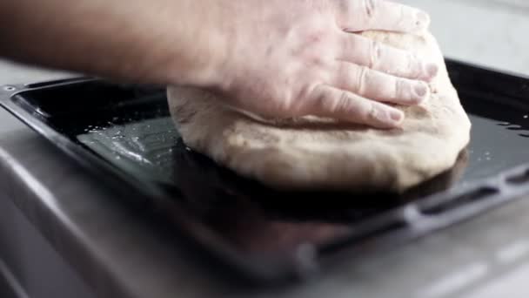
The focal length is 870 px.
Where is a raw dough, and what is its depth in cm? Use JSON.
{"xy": [332, 138], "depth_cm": 74.6}
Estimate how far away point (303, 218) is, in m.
0.652
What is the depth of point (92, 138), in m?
0.835
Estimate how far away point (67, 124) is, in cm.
87.9
